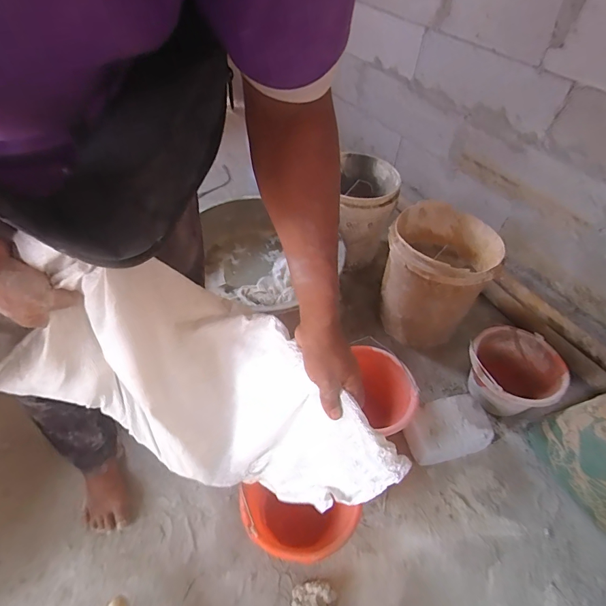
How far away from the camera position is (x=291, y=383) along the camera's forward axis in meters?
0.505

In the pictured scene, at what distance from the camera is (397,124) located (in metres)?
1.572

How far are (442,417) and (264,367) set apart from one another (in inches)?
21.89

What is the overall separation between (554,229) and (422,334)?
20.89 inches

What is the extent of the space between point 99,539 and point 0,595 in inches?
7.48

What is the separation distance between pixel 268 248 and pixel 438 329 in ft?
1.965

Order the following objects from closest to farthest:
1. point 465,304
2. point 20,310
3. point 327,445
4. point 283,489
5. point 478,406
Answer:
point 20,310 → point 327,445 → point 283,489 → point 478,406 → point 465,304

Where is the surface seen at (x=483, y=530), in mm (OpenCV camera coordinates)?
(384, 483, 811)

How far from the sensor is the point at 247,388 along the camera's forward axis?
548 mm

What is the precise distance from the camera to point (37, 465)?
3.020ft

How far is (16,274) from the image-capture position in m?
0.371

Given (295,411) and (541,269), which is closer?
(295,411)

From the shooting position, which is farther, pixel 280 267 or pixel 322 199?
pixel 280 267

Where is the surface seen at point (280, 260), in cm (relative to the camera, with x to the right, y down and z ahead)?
(-7.2, -13.7, 123.8)

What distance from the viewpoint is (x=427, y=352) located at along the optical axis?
1.152m

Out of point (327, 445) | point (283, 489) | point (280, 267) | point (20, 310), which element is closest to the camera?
point (20, 310)

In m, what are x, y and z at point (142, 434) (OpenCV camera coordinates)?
(-0.242, 0.199, 0.573)

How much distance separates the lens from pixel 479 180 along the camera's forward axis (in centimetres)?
136.8

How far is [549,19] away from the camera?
1013mm

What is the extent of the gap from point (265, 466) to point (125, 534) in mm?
418

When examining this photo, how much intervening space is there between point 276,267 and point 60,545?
863 mm

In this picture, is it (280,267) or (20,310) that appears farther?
(280,267)

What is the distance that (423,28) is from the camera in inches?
51.55
